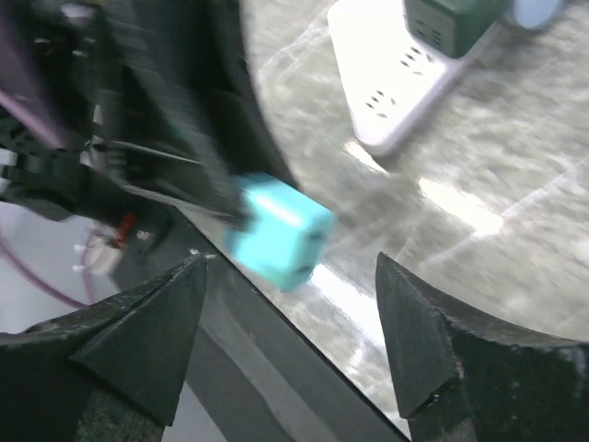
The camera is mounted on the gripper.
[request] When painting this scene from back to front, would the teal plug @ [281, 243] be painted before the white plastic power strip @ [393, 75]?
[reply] no
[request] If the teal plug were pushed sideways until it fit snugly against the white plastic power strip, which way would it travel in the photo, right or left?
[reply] right
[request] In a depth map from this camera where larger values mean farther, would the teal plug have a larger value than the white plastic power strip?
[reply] no
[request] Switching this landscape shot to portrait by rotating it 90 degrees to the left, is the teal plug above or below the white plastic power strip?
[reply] below
